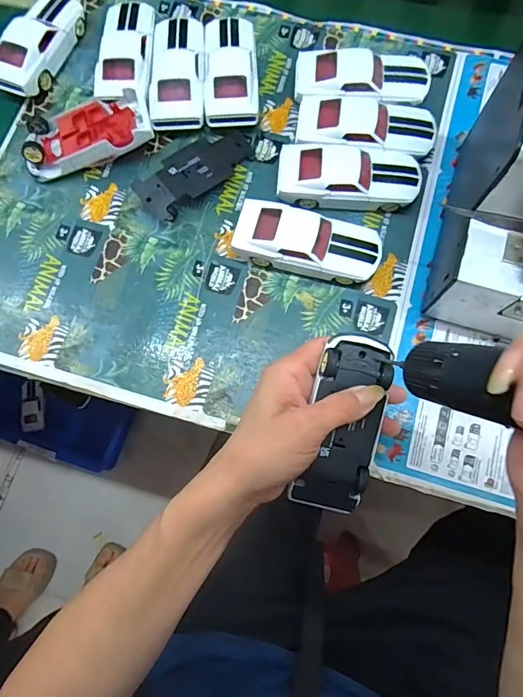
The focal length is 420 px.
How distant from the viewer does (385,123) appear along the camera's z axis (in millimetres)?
398

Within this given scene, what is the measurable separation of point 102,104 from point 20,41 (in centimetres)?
11.1

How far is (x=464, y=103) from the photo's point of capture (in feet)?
1.426

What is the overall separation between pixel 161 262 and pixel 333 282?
6.40 inches

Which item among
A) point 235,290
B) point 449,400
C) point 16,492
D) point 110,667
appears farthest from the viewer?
point 16,492

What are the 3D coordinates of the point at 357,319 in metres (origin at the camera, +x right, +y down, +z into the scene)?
(0.086, -0.026, 0.380)

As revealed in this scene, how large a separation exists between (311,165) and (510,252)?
18.4 centimetres

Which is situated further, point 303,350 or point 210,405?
point 210,405

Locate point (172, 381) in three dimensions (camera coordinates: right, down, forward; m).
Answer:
(-0.078, 0.029, 0.371)

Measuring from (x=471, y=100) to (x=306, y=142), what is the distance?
0.613 ft

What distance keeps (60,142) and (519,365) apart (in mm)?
439

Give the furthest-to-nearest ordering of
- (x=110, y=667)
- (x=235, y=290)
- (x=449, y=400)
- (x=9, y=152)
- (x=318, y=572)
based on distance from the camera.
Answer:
(x=318, y=572), (x=9, y=152), (x=235, y=290), (x=110, y=667), (x=449, y=400)

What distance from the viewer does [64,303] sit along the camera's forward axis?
39.3cm

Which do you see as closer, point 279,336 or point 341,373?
point 341,373

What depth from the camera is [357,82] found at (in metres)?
0.406

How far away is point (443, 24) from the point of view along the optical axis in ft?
1.669

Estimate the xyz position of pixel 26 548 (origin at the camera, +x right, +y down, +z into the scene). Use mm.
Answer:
(-574, 488, 1032)

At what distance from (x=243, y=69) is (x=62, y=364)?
0.331 m

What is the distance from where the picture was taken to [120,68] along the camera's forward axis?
1.374 ft

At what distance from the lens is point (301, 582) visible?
0.496 meters

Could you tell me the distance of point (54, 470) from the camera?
1066 mm

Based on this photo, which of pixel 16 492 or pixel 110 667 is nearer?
pixel 110 667

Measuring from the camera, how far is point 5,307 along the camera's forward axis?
0.393m
